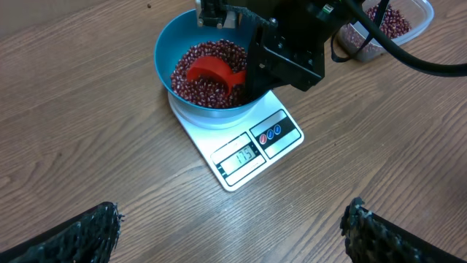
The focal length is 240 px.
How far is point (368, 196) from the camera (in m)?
0.367
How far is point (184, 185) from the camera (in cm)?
34.4
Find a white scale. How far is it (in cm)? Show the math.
Pixel: (241, 148)
Opposite edges: (196, 145), (273, 94)
Size in the image = √((273 − 196)² + (145 − 94)²) = 92 px
True size ≈ 14.8 cm
Distance from the camera = focal length × true size / size in the image = 240 × 14.8 / 92 = 38.6 cm
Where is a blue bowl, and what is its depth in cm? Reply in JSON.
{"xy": [182, 35], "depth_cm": 34.7}
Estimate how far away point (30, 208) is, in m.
0.315
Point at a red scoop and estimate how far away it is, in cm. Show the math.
Pixel: (209, 66)
Opposite edges: (192, 65), (241, 83)
Size in the image = √((241 − 192)² + (83 − 65)²) = 52 px
True size ≈ 7.1 cm
Distance from the camera = focal length × true size / size in the image = 240 × 7.1 / 52 = 32.8 cm
